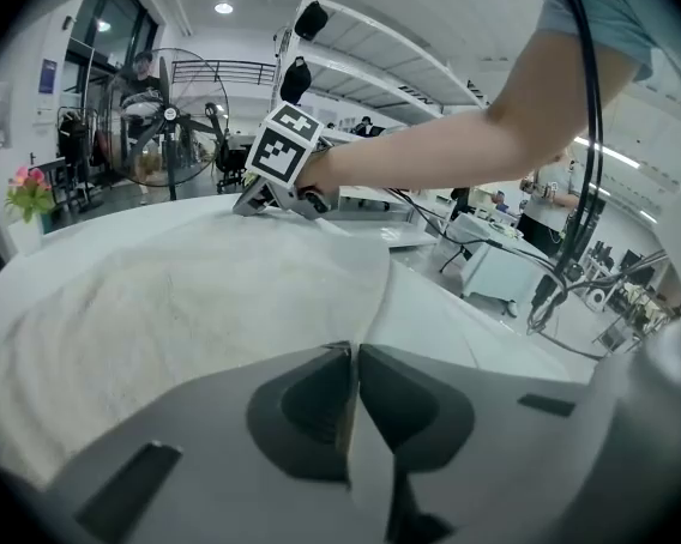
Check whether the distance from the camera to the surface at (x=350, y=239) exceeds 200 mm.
Yep
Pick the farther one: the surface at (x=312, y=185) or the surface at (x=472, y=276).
The surface at (x=472, y=276)
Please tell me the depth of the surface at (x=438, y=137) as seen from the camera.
155 mm
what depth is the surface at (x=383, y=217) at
2342 mm
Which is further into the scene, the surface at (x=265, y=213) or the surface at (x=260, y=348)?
The surface at (x=265, y=213)
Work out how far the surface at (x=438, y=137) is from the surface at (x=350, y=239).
187 mm
